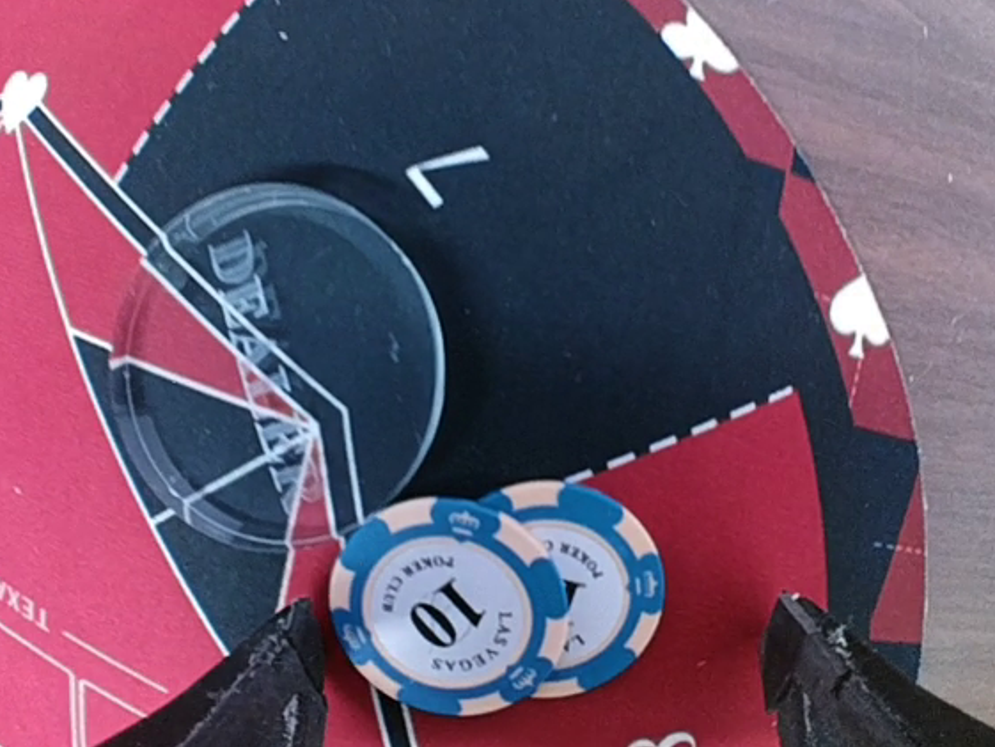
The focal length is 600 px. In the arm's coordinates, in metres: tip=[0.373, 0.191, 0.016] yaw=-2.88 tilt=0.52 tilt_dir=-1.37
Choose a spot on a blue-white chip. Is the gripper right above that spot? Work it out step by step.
Blue-white chip: at (603, 550)
Where the gripper would land: (548, 642)
Gap right in the image ≈ 0.010 m
Gap up in the image ≈ 0.017 m
Image right, in the arm's axes = (cos(yaw), sin(yaw)) = (cos(-2.88), sin(-2.88)) = (-0.966, -0.259)
Image up, in the arm's axes = (-sin(yaw), cos(yaw)) = (0.259, -0.966)
Move = gap right × image right + gap up × image up = 0.010 × (-0.966, -0.259) + 0.017 × (0.259, -0.966) = (-0.005, -0.019) m
Target = tip + move = (0.373, 0.191) + (-0.005, -0.019) = (0.368, 0.172) m
Distance to move = √((-0.005)² + (-0.019)²) = 0.01965 m
Lined up (within 0.02 m)? 0.01965 < 0.02, so yes
